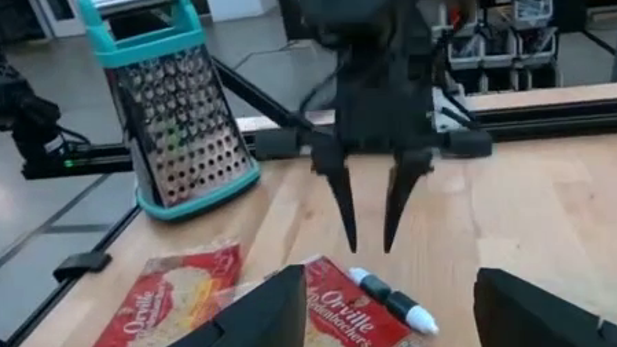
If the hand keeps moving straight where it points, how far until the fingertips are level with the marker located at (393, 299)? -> 0.218 meters.
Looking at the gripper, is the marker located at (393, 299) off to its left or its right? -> Right.
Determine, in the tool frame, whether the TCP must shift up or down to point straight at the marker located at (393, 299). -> Down.
